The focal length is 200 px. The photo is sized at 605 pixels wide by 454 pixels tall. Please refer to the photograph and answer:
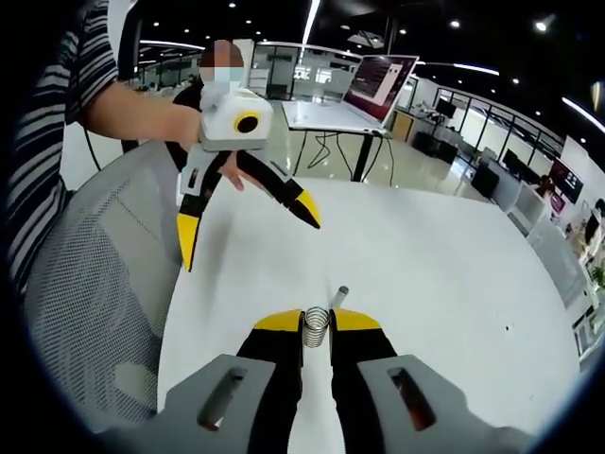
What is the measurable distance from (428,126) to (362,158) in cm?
443.2

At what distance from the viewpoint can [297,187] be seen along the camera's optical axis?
0.243m

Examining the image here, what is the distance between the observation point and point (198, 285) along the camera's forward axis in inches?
9.55

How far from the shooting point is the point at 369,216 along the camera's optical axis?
16.81 inches

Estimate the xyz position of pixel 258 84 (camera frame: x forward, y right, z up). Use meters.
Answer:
(3.862, -1.239, 3.336)

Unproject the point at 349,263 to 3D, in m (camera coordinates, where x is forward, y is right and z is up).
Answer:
(0.317, 0.064, -0.065)

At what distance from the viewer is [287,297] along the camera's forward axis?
0.840ft

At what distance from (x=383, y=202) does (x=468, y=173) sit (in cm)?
469.7

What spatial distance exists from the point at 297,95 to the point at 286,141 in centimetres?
241.0

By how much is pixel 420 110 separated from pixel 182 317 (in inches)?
223.14

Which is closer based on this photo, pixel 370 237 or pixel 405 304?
pixel 405 304

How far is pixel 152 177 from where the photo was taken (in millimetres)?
246

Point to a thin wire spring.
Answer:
(314, 324)

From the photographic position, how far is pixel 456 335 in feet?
0.717

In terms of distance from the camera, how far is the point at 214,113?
0.516ft

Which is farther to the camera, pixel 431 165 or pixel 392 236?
pixel 431 165

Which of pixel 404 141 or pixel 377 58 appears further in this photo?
pixel 404 141

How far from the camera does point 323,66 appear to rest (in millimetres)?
3797
